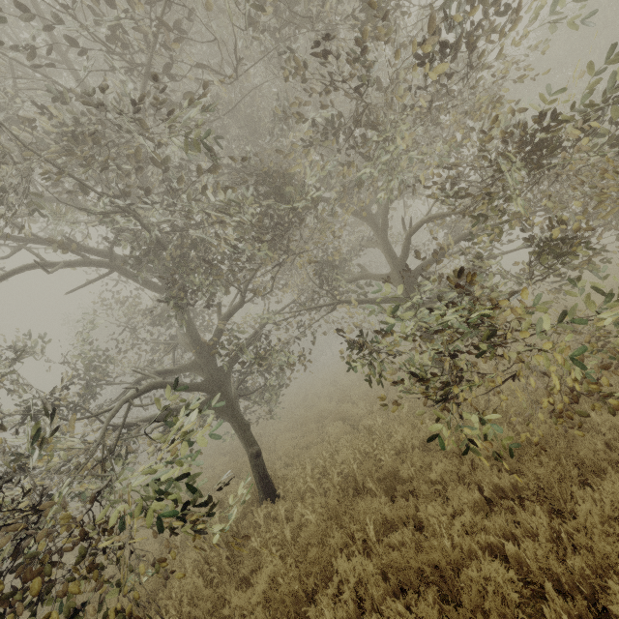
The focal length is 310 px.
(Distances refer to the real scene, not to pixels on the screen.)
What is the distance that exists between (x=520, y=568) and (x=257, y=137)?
9.61 metres

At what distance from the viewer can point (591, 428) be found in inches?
196

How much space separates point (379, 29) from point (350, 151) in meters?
7.78

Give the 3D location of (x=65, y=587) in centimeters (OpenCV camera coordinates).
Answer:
(-244, 278, 310)

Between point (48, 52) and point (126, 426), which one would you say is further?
point (126, 426)

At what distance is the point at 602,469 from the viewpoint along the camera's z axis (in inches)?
154

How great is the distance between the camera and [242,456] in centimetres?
1377

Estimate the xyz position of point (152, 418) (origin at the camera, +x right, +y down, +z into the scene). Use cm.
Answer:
(-382, 264, 752)

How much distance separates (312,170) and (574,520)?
224 inches

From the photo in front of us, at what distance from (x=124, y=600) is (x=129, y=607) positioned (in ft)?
12.1

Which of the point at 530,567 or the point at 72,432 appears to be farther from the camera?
the point at 72,432

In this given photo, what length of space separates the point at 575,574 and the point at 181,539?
9059 mm

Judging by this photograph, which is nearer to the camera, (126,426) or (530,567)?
(530,567)

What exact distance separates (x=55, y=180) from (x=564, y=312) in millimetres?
6203

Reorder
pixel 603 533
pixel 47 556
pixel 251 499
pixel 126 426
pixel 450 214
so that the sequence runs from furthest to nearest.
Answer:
pixel 251 499 → pixel 126 426 → pixel 450 214 → pixel 47 556 → pixel 603 533

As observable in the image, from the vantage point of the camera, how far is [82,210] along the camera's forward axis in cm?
495

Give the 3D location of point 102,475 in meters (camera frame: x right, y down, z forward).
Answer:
(-2.75, 2.20, 4.11)

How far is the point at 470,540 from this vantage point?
4137 mm

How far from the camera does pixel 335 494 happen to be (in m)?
5.63

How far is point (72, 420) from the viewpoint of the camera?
4289mm

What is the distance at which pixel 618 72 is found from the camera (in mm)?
3445

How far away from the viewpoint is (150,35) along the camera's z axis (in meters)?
4.70

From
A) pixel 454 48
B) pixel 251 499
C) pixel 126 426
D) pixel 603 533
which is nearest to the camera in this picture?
pixel 603 533
